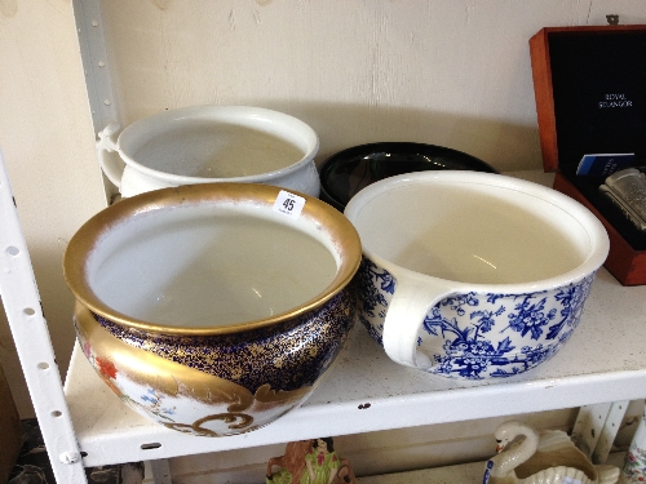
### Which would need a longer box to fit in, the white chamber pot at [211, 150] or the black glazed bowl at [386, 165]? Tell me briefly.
It's the white chamber pot.

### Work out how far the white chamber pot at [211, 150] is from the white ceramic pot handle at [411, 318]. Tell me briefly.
Roughly 38.4 cm in a straight line.

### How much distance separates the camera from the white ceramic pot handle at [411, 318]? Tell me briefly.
I'd estimate 76.5 cm.

